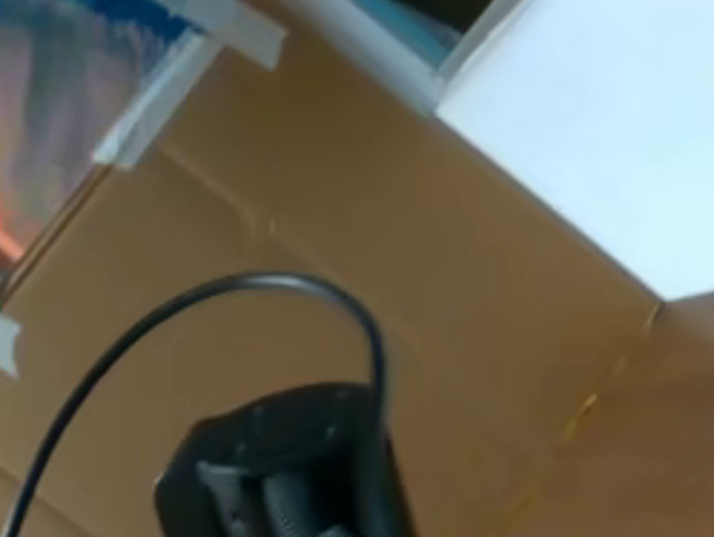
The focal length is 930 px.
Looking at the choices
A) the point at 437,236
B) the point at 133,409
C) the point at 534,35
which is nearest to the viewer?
the point at 534,35

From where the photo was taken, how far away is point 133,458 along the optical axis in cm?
97.2

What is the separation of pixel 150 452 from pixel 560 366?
1.546 feet

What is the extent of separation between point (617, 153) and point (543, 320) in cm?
23.1

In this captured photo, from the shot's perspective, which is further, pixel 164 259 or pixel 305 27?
pixel 305 27

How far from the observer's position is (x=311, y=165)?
1.061 metres

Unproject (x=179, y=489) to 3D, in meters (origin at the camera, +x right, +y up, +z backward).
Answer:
(-0.052, -0.064, -0.264)

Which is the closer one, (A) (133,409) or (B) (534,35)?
(B) (534,35)

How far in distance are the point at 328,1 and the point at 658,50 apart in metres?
0.441

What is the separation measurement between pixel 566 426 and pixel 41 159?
65.8cm

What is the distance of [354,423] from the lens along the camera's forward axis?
0.269 meters

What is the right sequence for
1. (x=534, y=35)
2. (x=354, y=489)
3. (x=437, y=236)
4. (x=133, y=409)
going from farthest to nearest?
(x=437, y=236)
(x=133, y=409)
(x=534, y=35)
(x=354, y=489)

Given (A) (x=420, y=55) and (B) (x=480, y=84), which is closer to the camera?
(B) (x=480, y=84)

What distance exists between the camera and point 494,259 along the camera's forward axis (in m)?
1.084

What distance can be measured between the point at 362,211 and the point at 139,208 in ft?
0.818

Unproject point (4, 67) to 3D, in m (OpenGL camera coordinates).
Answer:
(-0.390, 0.221, -1.017)

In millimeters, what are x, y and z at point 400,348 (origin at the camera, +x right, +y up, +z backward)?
(46, -91, -1046)

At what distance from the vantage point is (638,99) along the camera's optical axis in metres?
0.844

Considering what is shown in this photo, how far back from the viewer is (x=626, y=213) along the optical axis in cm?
101.8

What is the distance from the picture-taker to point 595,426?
40.79 inches

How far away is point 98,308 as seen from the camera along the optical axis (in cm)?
99.1

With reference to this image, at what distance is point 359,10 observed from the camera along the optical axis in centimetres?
110.1

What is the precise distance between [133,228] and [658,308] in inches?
23.88
